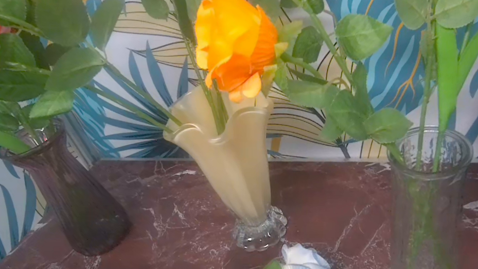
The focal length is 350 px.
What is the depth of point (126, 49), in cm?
69.6
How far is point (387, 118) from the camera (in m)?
0.291
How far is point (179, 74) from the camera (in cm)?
70.1
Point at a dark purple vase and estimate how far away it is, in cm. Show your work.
Pixel: (92, 217)
Edge pixels: (34, 146), (114, 247)
Apparent span = √((114 - 34)² + (247 - 146)²) = 129 px
True span ≈ 20.8 cm
Distance = focal length × true span / apparent span = 350 × 20.8 / 129 = 56.4 cm
